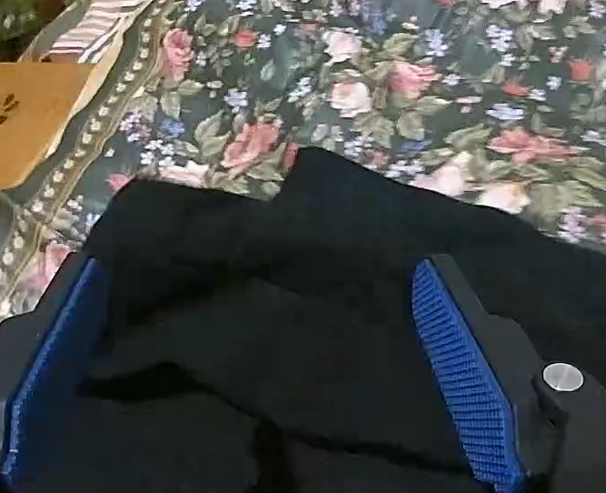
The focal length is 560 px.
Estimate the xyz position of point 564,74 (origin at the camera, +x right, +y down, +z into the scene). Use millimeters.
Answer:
(218, -131, 412)

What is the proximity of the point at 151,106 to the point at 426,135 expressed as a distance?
0.928 ft

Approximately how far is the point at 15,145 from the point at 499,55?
22.62 inches

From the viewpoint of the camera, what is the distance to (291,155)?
1.406 feet

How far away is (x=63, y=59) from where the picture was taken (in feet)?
2.62

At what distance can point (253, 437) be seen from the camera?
0.770 feet

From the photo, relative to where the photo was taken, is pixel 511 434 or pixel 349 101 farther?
pixel 349 101

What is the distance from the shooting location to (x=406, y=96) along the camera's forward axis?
448mm

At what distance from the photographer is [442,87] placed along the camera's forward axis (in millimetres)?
437

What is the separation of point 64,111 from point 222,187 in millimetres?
330

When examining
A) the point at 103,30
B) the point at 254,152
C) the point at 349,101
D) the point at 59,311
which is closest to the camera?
the point at 59,311

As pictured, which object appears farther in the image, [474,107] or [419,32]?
[419,32]

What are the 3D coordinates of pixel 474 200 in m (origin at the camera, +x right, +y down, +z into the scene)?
(0.096, -0.023, 0.305)

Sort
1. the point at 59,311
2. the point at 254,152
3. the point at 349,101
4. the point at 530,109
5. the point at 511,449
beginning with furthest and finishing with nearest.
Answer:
1. the point at 254,152
2. the point at 349,101
3. the point at 530,109
4. the point at 59,311
5. the point at 511,449

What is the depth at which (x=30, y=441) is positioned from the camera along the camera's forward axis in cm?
7.1

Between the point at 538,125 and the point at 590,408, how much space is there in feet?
1.15

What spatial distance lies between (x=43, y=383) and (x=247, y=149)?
1.403 feet

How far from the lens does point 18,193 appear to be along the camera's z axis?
1.597ft

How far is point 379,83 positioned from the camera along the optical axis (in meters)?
0.45

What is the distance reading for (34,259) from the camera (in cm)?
46.7

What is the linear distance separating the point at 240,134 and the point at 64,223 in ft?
0.60

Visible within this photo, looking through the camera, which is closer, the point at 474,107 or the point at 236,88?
the point at 474,107

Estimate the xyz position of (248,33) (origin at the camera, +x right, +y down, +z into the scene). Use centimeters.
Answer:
(-5.2, -20.4, 51.2)
